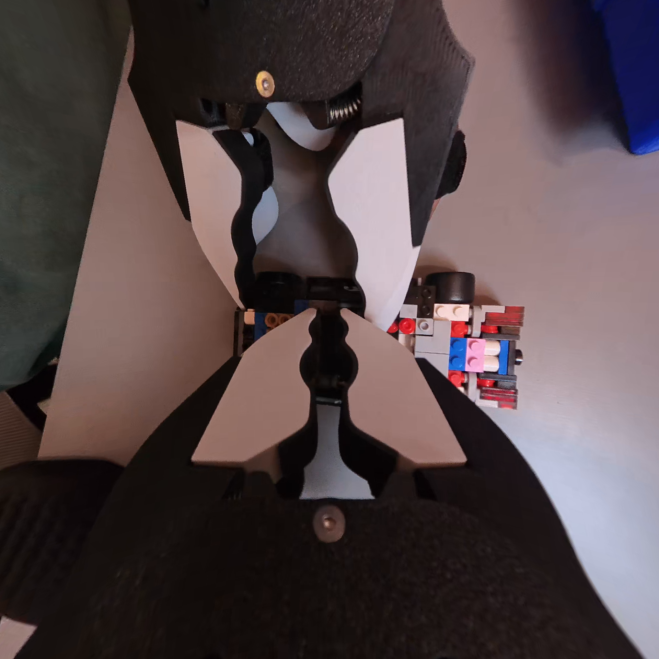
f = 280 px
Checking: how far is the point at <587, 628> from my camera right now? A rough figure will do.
Approx. 4cm
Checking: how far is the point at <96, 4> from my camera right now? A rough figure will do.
Approx. 19cm
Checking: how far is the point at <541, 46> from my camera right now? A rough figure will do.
Approx. 14cm
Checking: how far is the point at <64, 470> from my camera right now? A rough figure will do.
Approx. 22cm
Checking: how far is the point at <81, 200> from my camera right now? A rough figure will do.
Approx. 21cm
